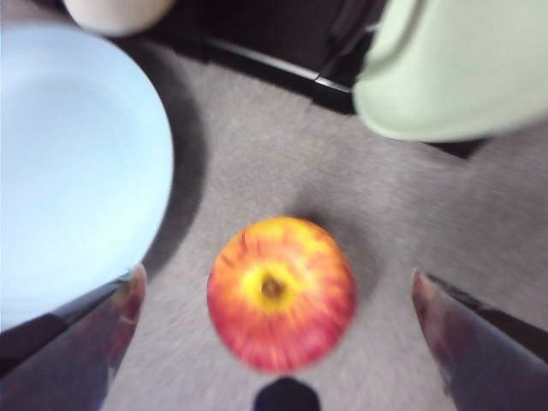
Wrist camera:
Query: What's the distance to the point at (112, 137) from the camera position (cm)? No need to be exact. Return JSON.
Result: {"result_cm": 25}
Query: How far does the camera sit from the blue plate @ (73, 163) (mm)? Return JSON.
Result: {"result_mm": 245}
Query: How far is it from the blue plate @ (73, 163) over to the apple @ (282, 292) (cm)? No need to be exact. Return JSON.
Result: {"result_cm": 17}
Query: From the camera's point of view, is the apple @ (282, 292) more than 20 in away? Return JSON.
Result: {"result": false}
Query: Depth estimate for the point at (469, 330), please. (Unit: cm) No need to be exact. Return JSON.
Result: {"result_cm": 10}
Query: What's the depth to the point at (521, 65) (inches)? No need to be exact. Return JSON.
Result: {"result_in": 6}
